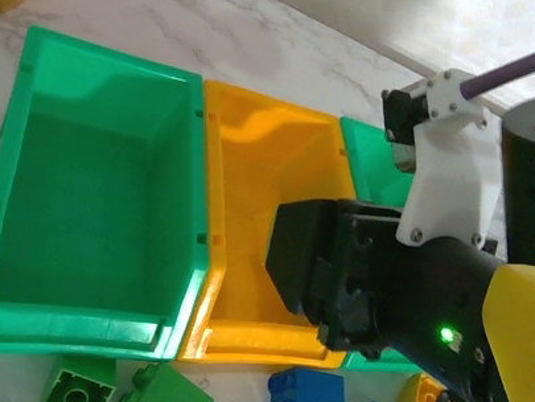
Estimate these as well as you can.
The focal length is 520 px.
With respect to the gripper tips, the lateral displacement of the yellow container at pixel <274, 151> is 37mm right.
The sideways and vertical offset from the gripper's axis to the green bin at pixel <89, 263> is 90mm left and 169mm down.
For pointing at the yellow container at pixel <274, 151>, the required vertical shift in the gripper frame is down.
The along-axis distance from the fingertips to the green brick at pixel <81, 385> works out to 103mm.
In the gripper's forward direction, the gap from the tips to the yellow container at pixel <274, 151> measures 298mm.
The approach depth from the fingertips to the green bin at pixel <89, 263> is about 179mm.
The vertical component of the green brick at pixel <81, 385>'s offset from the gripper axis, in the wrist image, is 183mm down.
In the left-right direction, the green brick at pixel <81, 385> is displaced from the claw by 78mm left.
